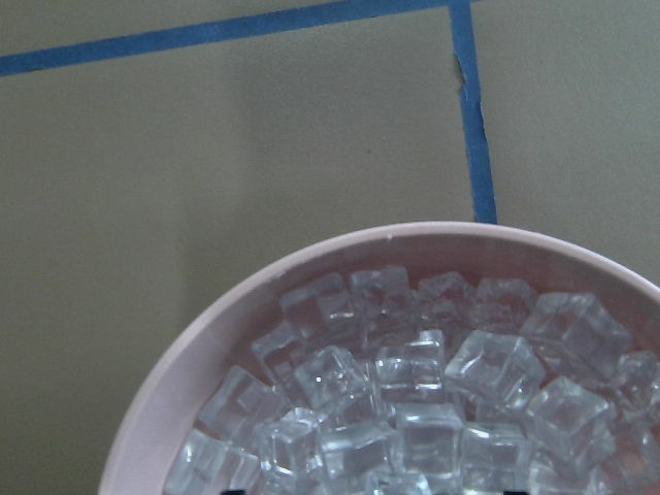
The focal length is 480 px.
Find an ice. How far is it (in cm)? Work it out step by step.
Location: (496, 451)
Edge pixels: (462, 458), (531, 458)
Span in pixels = 531 - 462 = 69 px
Physical span ~ 2.4 cm
Depth = focal length * physical span / span in pixels = 480 * 2.4 / 69 = 16.7 cm
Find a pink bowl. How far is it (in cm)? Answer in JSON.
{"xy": [477, 250], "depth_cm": 14.7}
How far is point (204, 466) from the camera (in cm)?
17.6
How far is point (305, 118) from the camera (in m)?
0.233
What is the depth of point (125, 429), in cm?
13.5
